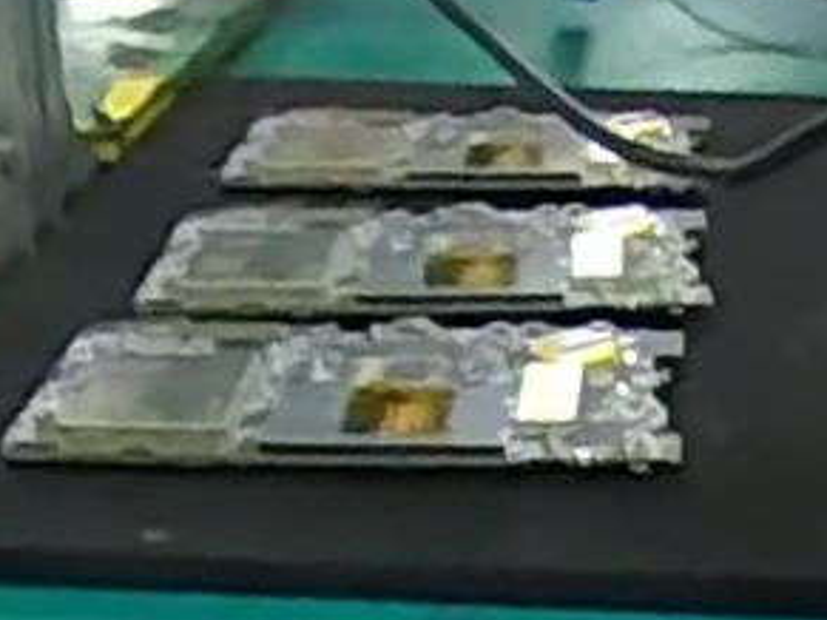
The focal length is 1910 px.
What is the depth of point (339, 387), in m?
0.469
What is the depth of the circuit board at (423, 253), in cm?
55.4
